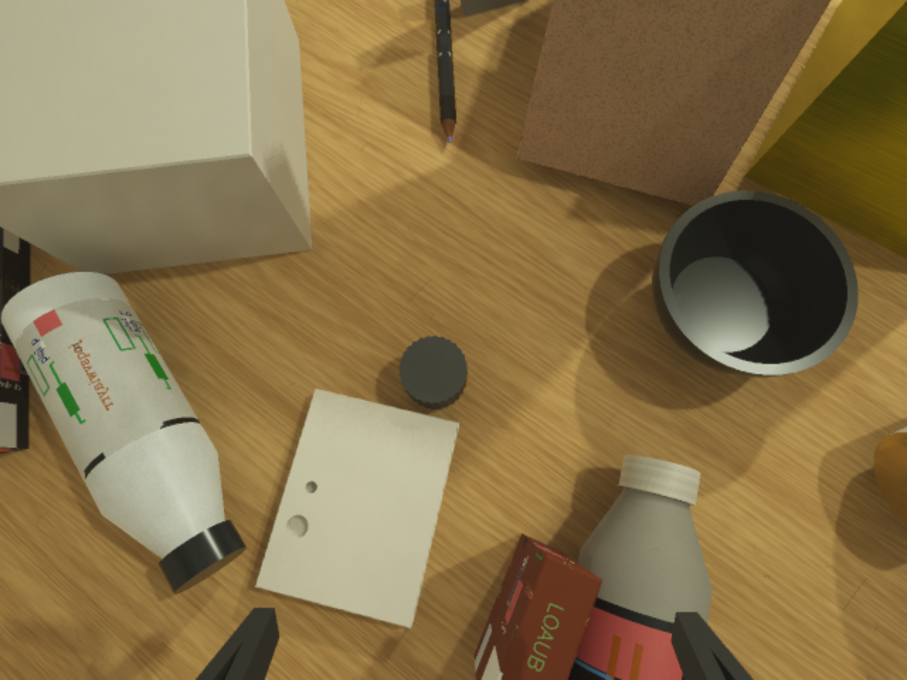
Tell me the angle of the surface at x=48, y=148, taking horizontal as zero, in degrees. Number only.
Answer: 0
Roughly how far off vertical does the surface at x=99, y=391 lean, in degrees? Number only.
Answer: 76
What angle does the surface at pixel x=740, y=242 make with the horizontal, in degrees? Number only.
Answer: 56
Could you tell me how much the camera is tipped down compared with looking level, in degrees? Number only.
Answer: 75
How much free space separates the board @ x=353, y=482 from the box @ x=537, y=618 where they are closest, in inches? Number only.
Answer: 1
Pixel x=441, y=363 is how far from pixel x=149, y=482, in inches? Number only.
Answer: 5
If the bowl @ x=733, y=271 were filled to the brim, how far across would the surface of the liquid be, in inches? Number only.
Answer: 3
